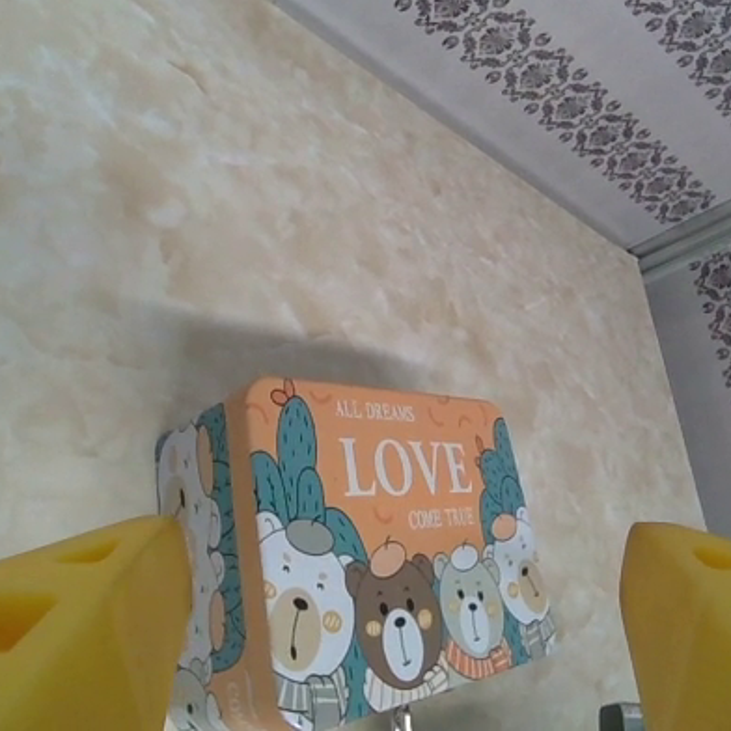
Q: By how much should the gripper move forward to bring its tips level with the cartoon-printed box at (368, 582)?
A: 14.1cm.
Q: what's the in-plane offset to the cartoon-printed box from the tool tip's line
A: Left by 1.4cm, down by 16.0cm.
